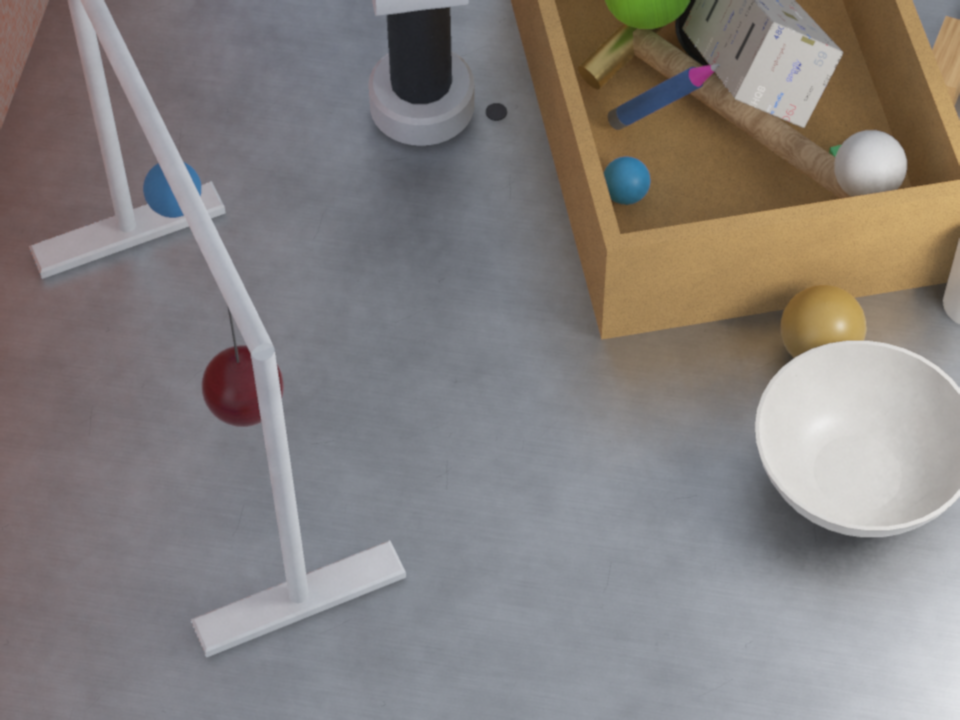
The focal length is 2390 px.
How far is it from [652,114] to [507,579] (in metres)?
0.46

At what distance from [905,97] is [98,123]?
0.66 m

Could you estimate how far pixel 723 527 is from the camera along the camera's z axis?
71.54 inches

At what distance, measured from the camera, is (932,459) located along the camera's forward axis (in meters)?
1.83

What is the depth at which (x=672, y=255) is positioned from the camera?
1835 mm

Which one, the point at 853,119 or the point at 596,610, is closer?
the point at 596,610

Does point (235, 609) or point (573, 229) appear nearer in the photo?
point (235, 609)

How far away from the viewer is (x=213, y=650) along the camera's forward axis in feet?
5.75

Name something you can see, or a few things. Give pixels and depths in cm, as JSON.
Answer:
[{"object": "ball", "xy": [821, 319], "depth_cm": 184.5}]

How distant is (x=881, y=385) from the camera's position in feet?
6.08

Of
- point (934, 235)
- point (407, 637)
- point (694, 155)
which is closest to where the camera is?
point (407, 637)

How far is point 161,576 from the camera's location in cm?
179.7

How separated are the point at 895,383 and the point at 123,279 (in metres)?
0.63

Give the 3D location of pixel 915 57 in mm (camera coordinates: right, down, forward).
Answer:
(351, -244, 1924)

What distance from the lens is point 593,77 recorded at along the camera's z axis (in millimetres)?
2032

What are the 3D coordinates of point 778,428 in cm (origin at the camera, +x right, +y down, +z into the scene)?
(22.9, 5.3, 183.4)

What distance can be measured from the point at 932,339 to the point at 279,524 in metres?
0.57

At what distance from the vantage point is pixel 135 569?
1.80 metres
